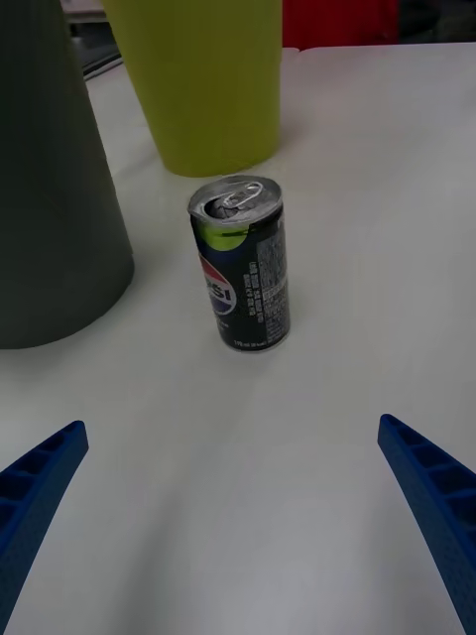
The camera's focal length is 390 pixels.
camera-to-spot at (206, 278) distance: 9.1 inches
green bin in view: yes
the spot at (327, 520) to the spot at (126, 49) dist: 17.7 inches
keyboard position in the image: not in the image
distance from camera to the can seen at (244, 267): 8.3 inches
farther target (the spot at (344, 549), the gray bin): the gray bin
